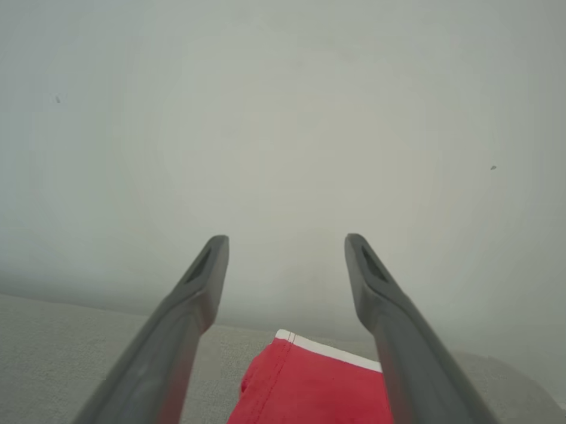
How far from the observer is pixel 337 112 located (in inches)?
13.15

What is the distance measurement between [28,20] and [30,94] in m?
0.081

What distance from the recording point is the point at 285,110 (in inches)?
13.21

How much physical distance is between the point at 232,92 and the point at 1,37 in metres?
0.260

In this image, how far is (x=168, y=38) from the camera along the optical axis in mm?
306

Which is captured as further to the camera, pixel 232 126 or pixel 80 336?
pixel 232 126

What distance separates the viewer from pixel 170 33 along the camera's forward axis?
303 mm

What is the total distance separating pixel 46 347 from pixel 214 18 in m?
0.349

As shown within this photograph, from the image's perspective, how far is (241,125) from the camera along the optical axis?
348 mm

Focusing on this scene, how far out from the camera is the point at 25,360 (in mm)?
250

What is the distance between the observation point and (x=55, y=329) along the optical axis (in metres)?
0.279

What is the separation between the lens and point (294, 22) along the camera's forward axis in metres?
0.291

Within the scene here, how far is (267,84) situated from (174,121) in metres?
0.120

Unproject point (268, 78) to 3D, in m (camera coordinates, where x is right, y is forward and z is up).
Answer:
(-0.017, 0.319, 0.146)

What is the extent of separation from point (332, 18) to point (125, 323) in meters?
0.369

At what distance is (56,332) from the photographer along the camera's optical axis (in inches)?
10.92

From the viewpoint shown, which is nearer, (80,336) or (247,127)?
(80,336)

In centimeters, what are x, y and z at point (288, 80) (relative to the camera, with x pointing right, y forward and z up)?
(0.6, 31.9, 14.3)

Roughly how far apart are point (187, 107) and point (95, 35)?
11.4cm

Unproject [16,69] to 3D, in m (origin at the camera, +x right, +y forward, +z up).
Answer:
(-0.304, 0.329, 0.162)
